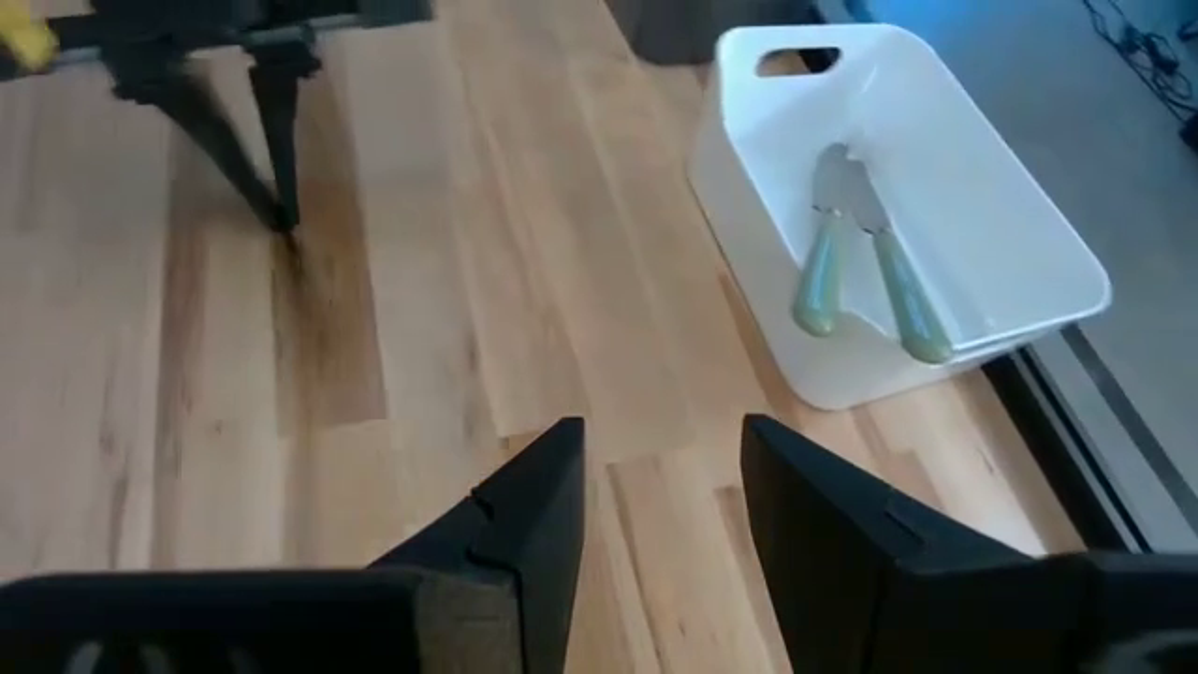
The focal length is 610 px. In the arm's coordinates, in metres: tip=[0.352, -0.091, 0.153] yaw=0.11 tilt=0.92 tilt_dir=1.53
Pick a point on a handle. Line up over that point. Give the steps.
Handle: at (921, 330)
Where the gripper would land: (561, 588)
Gap right in the image: about 0.125 m
Gap up in the image: about 0.084 m
Image right, in the arm's axes = (cos(yaw), sin(yaw)) = (cos(0.11), sin(0.11)) = (0.994, 0.110)
Image up, in the arm's axes = (-sin(yaw), cos(yaw)) = (-0.110, 0.994)
Move = gap right * image right + gap up * image up = 0.125 * (0.994, 0.110) + 0.084 * (-0.110, 0.994) = (0.115, 0.097) m
New position = tip + move = (0.352, -0.091) + (0.115, 0.097) = (0.467, 0.006) m
Length of the move = sqrt(0.115^2 + 0.097^2) = 0.150 m
Lined up to begin with (within 0.02 m)? 0.150 >= 0.02, so no
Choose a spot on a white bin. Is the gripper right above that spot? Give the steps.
White bin: at (1013, 274)
Where the gripper would land: (561, 588)
Gap right in the image: about 0.224 m
Gap up in the image: about 0.152 m
Image right, in the arm's axes = (cos(yaw), sin(yaw)) = (cos(0.11), sin(0.11)) = (0.994, 0.110)
Image up, in the arm's axes = (-sin(yaw), cos(yaw)) = (-0.110, 0.994)
Move = gap right * image right + gap up * image up = 0.224 * (0.994, 0.110) + 0.152 * (-0.110, 0.994) = (0.206, 0.176) m
New position = tip + move = (0.352, -0.091) + (0.206, 0.176) = (0.558, 0.085) m
Length of the move = sqrt(0.206^2 + 0.176^2) = 0.271 m
Lined up (within 0.02 m)? 0.271 >= 0.02, so no
